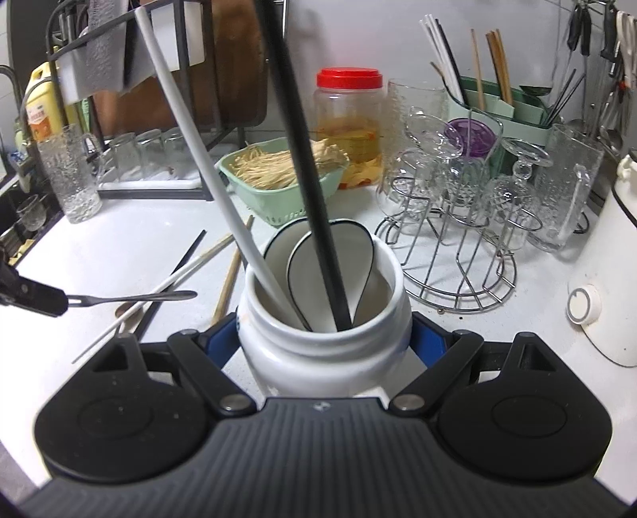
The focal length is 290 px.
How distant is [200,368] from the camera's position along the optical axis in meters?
0.065

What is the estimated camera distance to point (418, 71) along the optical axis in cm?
38.5

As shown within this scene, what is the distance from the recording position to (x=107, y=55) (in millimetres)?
271

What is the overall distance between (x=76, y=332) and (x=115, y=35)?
38.3cm

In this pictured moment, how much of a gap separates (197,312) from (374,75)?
0.353m

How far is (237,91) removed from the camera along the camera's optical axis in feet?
1.254

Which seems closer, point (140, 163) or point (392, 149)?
point (392, 149)

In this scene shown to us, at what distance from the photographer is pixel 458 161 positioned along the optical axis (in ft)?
0.836

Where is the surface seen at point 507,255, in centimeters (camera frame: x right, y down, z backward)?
(21.8, 1.2, -29.9)

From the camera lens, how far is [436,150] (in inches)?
9.77

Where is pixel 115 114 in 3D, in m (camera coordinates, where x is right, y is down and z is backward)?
(-0.398, -0.251, -0.425)

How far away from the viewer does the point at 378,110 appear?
369 mm

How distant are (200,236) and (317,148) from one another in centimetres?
17.4

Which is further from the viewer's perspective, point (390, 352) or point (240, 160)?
point (240, 160)

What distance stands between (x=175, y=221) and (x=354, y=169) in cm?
26.1

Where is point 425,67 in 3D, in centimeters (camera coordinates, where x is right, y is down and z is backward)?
(15.9, -27.5, -37.6)

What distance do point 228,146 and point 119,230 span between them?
0.249 meters

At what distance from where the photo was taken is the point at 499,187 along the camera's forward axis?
262 mm

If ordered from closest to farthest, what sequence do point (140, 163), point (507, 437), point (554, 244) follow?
1. point (507, 437)
2. point (554, 244)
3. point (140, 163)

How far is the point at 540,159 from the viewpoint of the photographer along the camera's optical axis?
0.227 m

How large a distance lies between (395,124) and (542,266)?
10.56 inches

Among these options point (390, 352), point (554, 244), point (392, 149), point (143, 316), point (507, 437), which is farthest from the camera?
point (392, 149)
